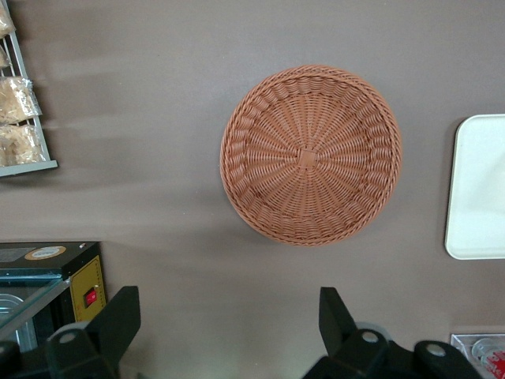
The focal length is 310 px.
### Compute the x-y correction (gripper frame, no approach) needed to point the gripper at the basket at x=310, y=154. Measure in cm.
Right: 11.2 centimetres, then up: 5.8 centimetres

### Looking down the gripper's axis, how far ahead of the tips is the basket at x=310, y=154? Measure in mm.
387 millimetres

